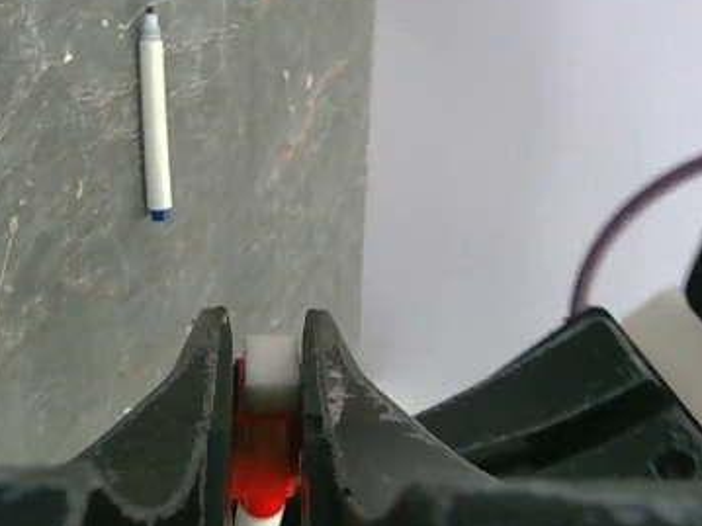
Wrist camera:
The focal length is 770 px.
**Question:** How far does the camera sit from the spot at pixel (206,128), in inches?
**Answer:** 14.0 in

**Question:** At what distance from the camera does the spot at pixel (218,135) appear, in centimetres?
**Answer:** 36.9 cm

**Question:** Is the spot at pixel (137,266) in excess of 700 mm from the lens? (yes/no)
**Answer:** no

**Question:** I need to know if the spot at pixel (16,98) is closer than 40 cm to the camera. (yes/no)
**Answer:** yes

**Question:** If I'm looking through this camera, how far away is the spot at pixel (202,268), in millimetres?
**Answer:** 368 mm

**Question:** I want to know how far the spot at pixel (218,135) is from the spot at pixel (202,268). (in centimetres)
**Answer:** 6.6 cm

